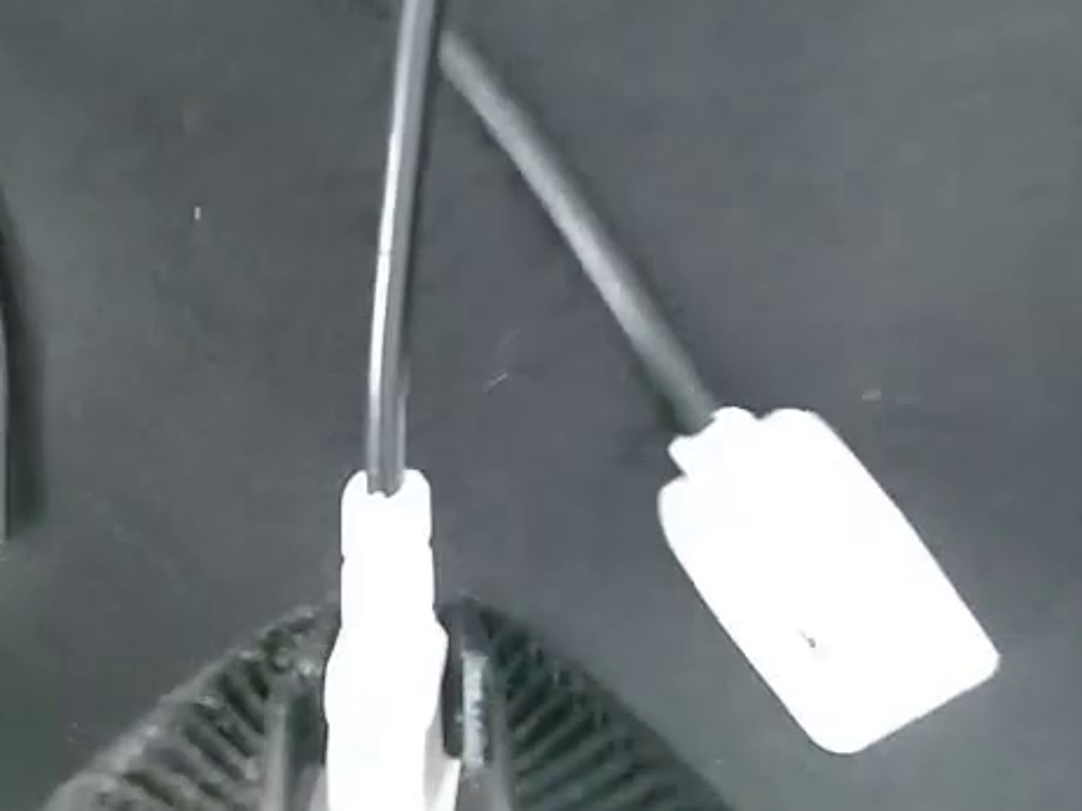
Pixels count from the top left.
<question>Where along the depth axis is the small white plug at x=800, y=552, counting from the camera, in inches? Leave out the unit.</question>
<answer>6.2</answer>
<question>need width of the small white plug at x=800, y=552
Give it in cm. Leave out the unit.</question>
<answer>3.1</answer>
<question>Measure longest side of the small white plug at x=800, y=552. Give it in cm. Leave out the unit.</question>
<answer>5.7</answer>
